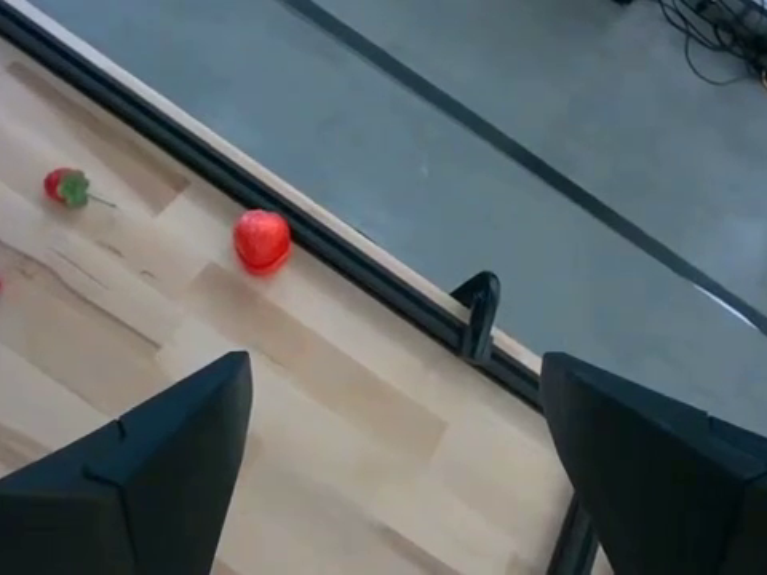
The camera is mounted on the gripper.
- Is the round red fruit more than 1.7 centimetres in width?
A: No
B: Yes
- B
